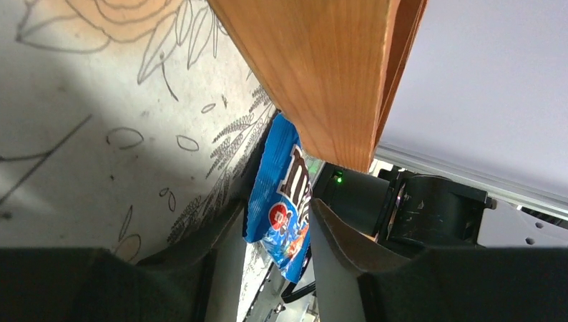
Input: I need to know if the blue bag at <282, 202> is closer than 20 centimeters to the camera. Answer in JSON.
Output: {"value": true}
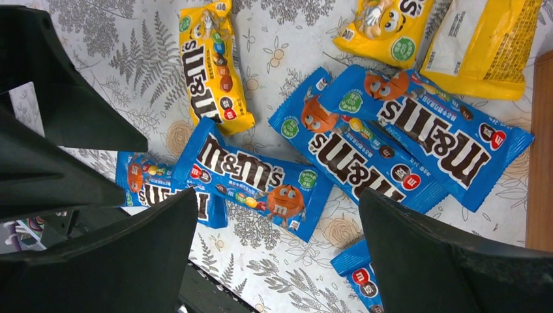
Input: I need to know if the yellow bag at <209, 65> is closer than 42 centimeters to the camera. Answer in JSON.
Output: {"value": true}
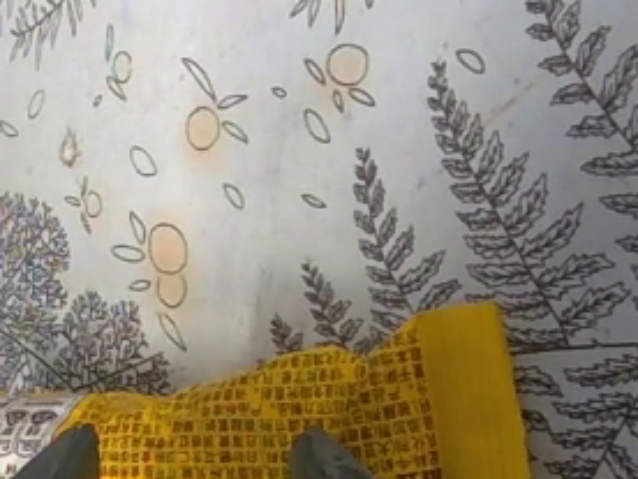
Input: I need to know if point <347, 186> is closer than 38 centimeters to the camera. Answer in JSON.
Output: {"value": true}
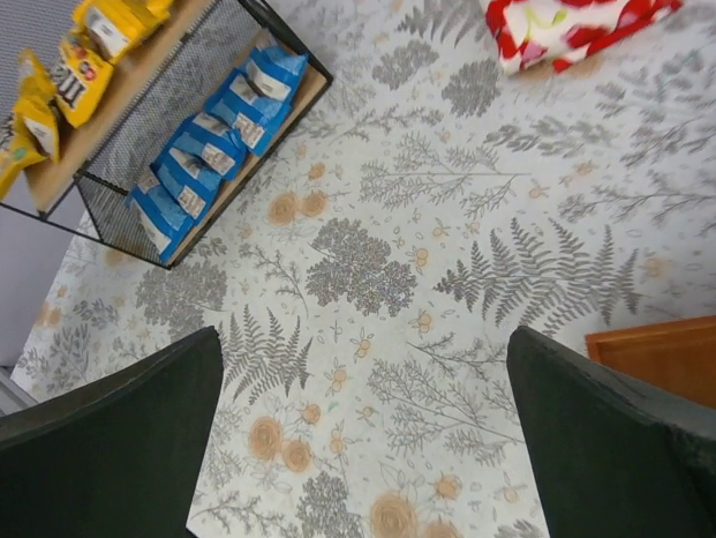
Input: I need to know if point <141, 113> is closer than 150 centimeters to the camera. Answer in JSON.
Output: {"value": true}
